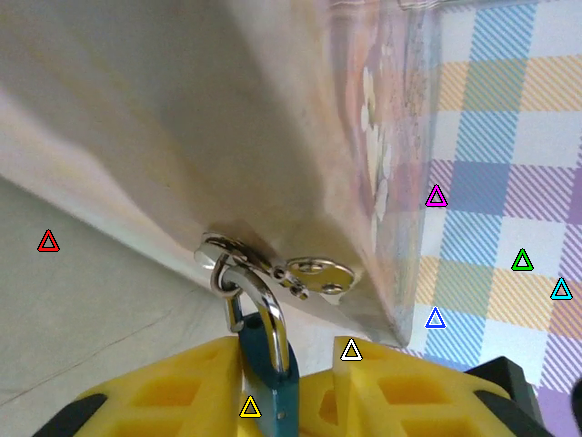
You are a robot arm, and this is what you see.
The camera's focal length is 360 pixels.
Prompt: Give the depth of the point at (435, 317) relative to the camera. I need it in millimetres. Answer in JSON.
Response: {"estimate_mm": 640}

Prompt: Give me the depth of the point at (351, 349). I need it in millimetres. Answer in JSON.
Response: {"estimate_mm": 80}

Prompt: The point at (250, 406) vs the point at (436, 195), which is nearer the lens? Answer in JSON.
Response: {"estimate": "point at (250, 406)"}

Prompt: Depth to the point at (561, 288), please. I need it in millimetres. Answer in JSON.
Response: {"estimate_mm": 559}

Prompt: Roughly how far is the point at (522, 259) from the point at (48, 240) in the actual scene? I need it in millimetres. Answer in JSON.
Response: {"estimate_mm": 665}

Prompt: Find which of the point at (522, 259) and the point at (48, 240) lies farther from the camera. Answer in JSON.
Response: {"estimate": "point at (522, 259)"}

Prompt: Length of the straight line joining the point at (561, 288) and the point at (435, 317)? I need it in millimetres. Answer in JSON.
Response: {"estimate_mm": 198}

